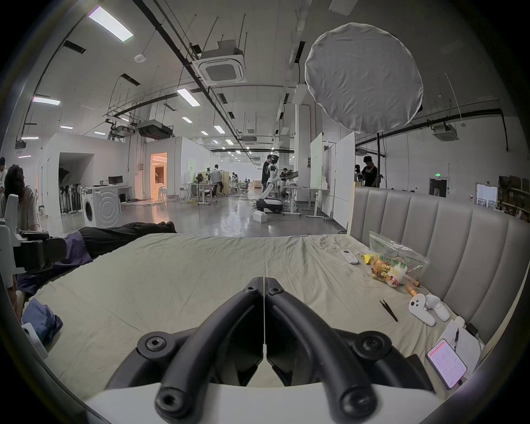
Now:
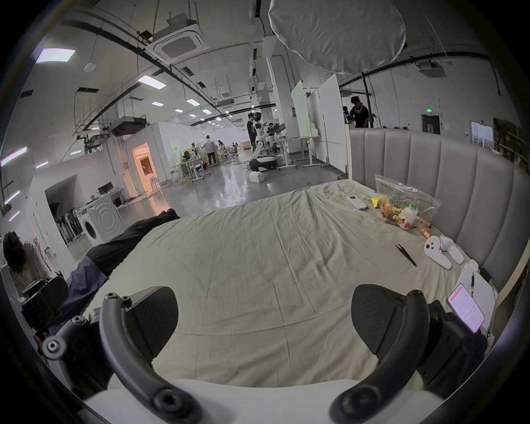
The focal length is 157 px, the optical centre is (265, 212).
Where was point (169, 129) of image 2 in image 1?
[191, 147]
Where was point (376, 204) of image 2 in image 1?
[368, 261]
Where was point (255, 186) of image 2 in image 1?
[256, 225]
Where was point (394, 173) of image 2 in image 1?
[391, 232]
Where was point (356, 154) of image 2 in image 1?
[357, 211]
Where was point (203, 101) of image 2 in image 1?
[228, 131]
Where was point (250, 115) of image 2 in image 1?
[268, 156]
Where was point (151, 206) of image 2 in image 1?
[152, 214]
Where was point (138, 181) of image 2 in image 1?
[148, 186]
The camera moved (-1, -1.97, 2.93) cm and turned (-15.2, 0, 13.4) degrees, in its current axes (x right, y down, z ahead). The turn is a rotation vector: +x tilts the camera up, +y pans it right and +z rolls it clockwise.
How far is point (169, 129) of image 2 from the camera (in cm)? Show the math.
In image 1: (191, 147)
Lens distortion: too large to triangulate
Estimated depth ≈ 575.3 cm
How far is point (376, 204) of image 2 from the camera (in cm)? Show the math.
In image 1: (368, 261)
Lens distortion: too large to triangulate
Estimated depth ≈ 59.6 cm
